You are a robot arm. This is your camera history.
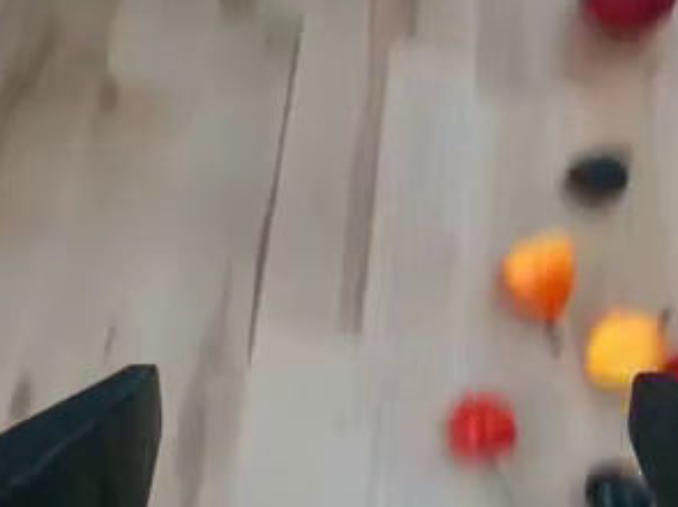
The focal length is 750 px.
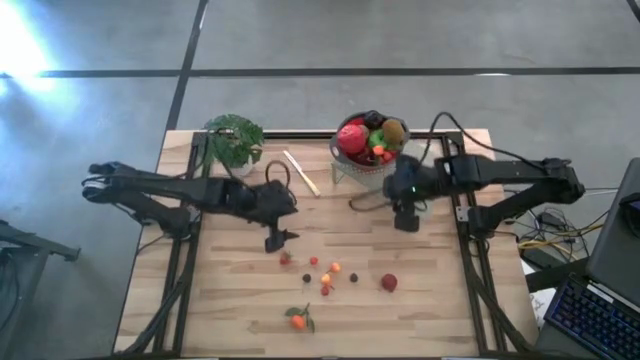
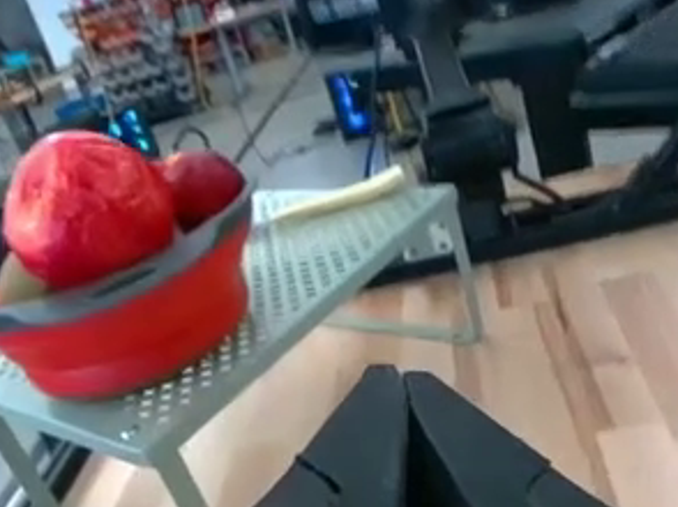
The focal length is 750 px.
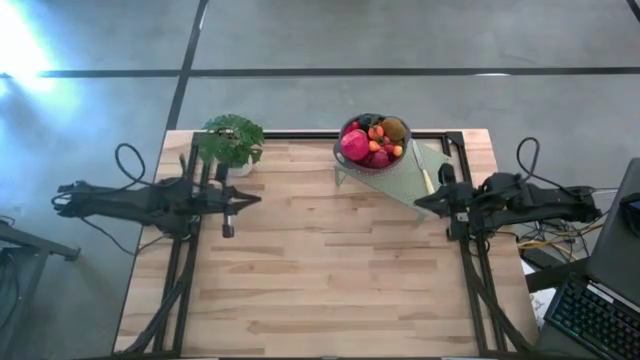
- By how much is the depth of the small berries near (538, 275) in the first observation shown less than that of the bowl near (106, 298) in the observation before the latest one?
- 2.2 inches.
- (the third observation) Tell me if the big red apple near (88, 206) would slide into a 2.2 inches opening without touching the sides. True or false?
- False.
